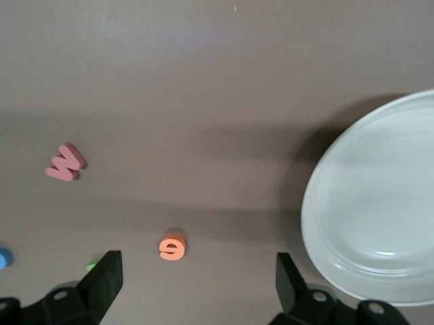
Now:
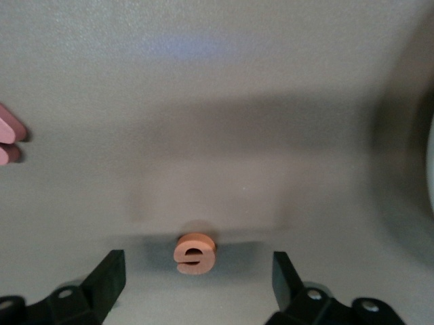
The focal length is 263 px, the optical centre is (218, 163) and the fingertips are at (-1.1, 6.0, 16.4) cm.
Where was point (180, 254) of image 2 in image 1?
[163, 246]
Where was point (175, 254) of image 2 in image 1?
[160, 246]
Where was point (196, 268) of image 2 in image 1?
[172, 256]
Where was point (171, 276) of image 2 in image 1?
[155, 260]
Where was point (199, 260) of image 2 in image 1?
[174, 251]
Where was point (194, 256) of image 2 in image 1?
[172, 249]
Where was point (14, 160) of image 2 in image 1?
[73, 178]
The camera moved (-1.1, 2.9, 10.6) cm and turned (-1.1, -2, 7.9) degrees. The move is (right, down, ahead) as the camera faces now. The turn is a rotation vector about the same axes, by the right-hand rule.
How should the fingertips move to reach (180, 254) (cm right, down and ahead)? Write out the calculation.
In image 1: (163, 246)
Lens distortion: small
Corrected for the turn = (163, 246) rotated by (1.1, 2, -7.9) degrees = (184, 246)
Shift in y = 246 - 254 = -8 px, too small to triangulate
Estimated depth: about 15.6 cm
Right of the camera = (x - centre x) * depth / focal length = (180 - 218) * 15.6 / 263 = -2.3 cm
Down from the camera = (y - centre y) * depth / focal length = (254 - 163) * 15.6 / 263 = 5.4 cm
From the fingertips = (right, down, depth) - fingertips = (-2.3, 5.4, 15.6) - (-1.1, 6.0, 16.4) = (-1.2, -0.6, -0.8) cm
Between the fingers? yes
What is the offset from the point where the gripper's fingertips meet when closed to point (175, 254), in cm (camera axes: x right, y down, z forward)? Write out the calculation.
In image 1: (160, 246)
Lens distortion: small
Corrected for the turn = (160, 246) rotated by (1.1, 2, -7.9) degrees = (181, 246)
Shift in y = 246 - 254 = -8 px, too small to triangulate
Estimated depth: about 15.6 cm
Right of the camera = (x - centre x) * depth / focal length = (175 - 218) * 15.6 / 263 = -2.6 cm
Down from the camera = (y - centre y) * depth / focal length = (254 - 163) * 15.6 / 263 = 5.4 cm
From the fingertips = (right, down, depth) - fingertips = (-2.6, 5.4, 15.6) - (-1.1, 6.0, 16.4) = (-1.5, -0.6, -0.8) cm
Between the fingers? yes
